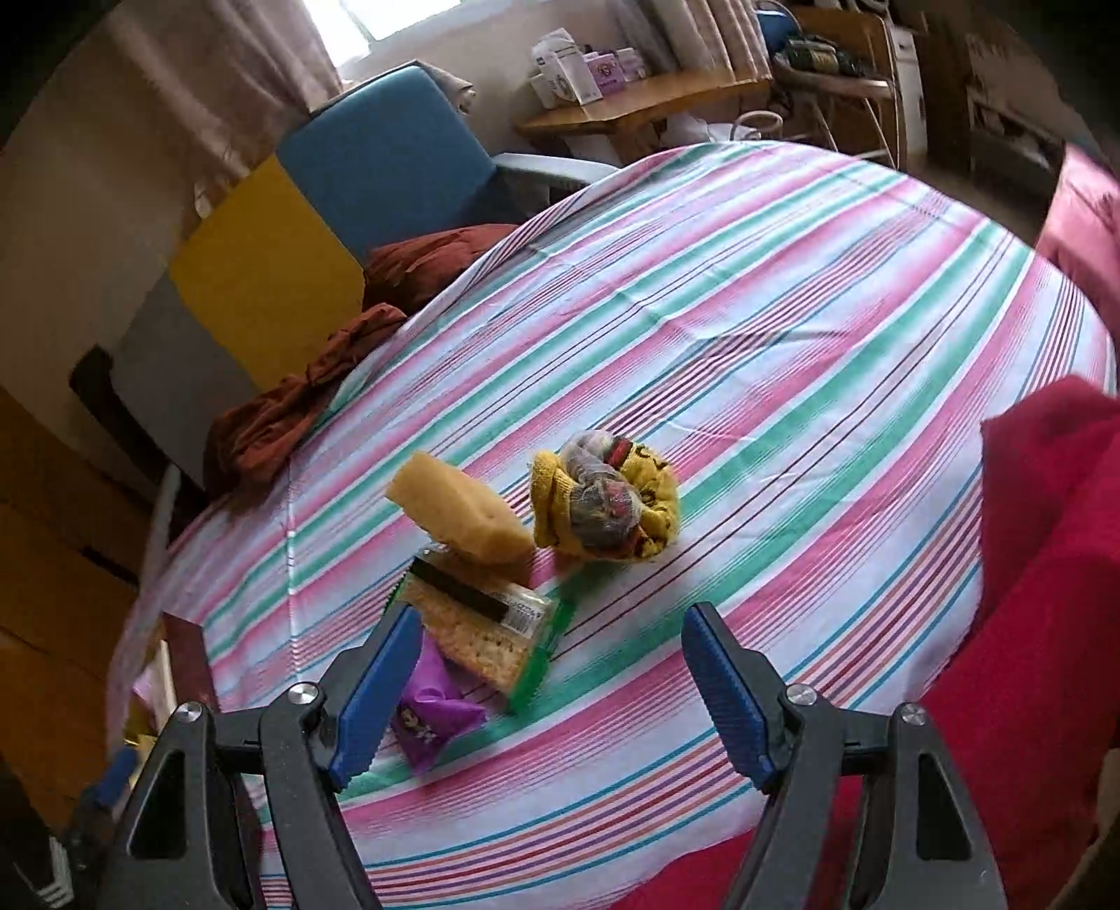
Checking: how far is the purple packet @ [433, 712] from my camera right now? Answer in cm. 18.1 centimetres.
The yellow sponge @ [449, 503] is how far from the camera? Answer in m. 0.204 metres.
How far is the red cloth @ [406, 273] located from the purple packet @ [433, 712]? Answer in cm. 60.0 centimetres.
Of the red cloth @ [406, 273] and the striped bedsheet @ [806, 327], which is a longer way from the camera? The red cloth.
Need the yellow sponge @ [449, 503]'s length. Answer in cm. 8.7 centimetres.
